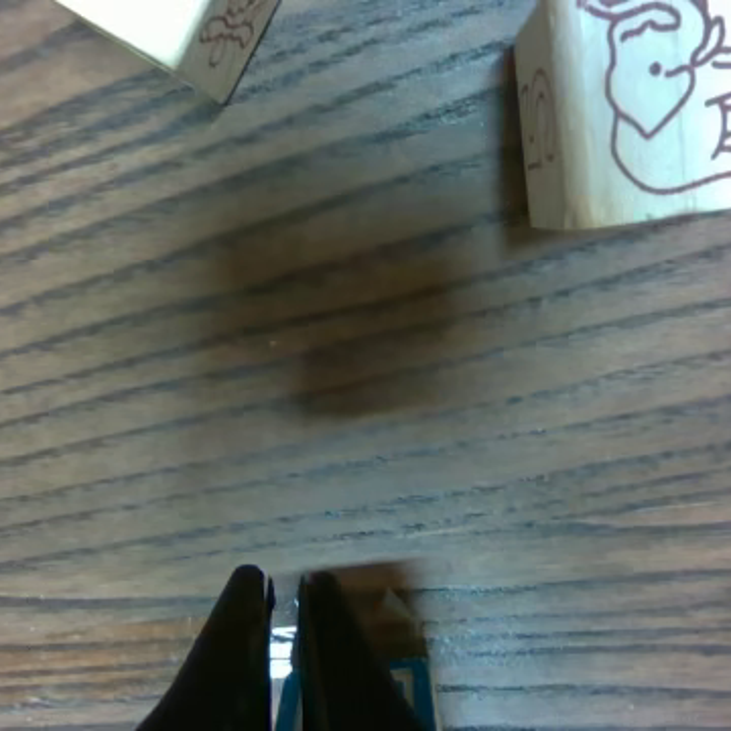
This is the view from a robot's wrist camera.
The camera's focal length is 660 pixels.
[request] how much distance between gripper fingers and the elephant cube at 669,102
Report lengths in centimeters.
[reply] It's 8 cm.
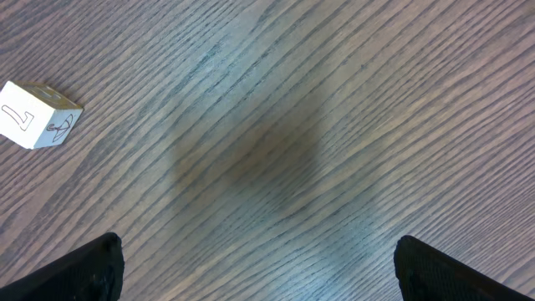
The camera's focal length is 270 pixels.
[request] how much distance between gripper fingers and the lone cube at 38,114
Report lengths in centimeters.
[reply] It's 16 cm.
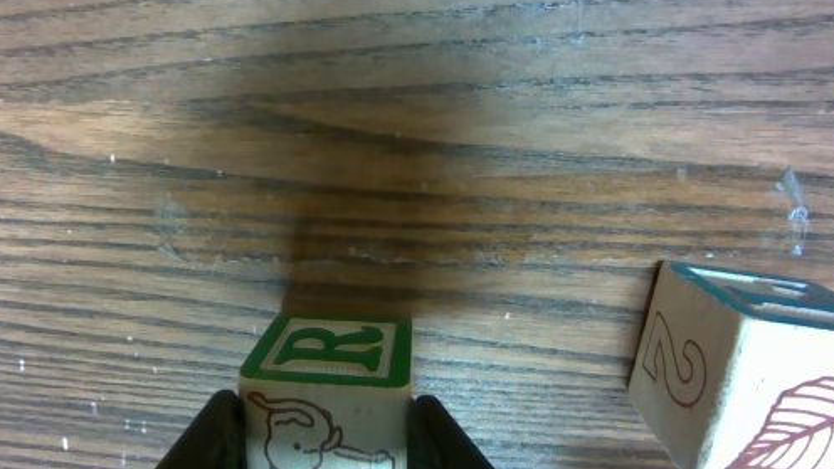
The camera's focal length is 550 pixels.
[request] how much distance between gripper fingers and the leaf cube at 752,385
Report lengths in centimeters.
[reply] It's 6 cm.
